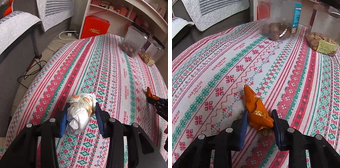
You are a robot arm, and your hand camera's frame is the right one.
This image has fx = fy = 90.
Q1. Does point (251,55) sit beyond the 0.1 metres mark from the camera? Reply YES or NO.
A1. YES

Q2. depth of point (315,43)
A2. 19.5 centimetres

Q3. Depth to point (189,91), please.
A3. 15.5 centimetres

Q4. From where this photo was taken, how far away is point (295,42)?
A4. 23.9 centimetres

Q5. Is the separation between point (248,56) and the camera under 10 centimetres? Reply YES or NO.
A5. NO

